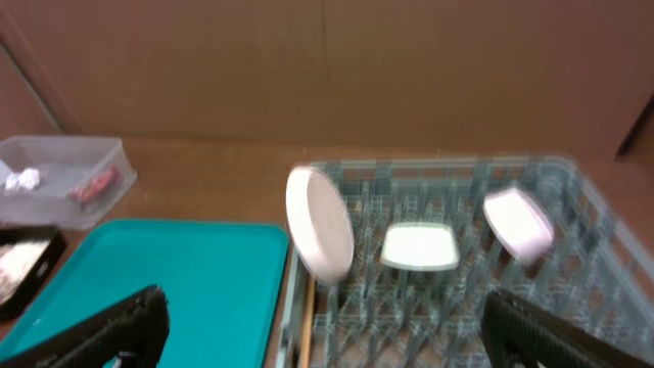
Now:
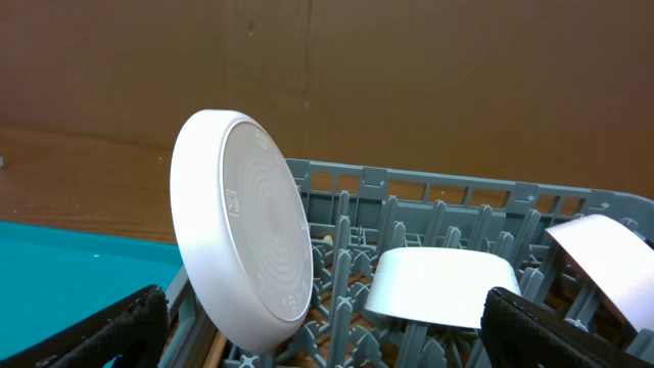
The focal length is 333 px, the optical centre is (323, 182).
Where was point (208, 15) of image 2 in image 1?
[250, 46]
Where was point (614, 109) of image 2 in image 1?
[566, 84]
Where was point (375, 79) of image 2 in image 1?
[381, 79]
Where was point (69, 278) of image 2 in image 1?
[220, 249]
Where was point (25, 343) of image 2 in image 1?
[219, 284]
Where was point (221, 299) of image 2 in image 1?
[319, 267]
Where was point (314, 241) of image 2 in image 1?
[349, 211]
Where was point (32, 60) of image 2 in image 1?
[124, 90]
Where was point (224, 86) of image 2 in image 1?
[268, 94]
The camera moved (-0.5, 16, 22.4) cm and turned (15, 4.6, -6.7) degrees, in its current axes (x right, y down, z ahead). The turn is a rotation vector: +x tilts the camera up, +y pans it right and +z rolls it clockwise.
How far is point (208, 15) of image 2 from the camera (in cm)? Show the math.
Match in image 1: (250, 46)
Lens distortion: small
Without the rotation = (250, 46) rotated by (-15, -4.6, 6.7) degrees = (238, 130)
Disparity in y = 130 - 15 = 115 px
Pixels from centre = 130 - 182 = -52 px
Depth = (focal length · move down - pixels from centre · move ahead) / disparity = (333 · 16 - (-52) · 22.4) / 115 = (5328 - (-1164.8)) / 115 = 6492.8 / 115 = 56.5 cm
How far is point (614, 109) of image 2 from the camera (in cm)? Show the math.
Match in image 1: (566, 84)
Lens distortion: small
Without the rotation = (566, 84) rotated by (-15, -4.6, 6.7) degrees = (525, 201)
Disparity in y = 201 - 109 = 92 px
Pixels from centre = 201 - 182 = 19 px
Depth = (focal length · move down - pixels from centre · move ahead) / disparity = (333 · 16 - 19 · 22.4) / 92 = (5328 - 425.6) / 92 = 4902.4 / 92 = 53.3 cm
